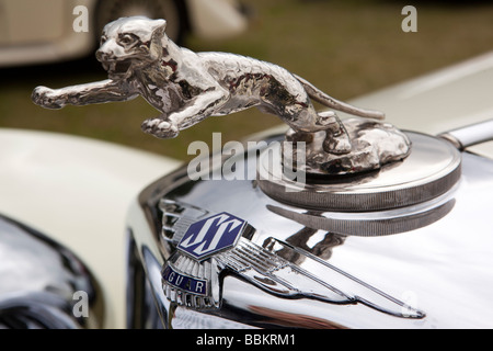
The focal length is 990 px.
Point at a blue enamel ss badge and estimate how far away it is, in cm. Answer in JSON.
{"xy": [211, 236], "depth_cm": 45.9}
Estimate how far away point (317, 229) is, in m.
0.447
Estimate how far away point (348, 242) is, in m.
0.439
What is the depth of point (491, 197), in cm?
45.4
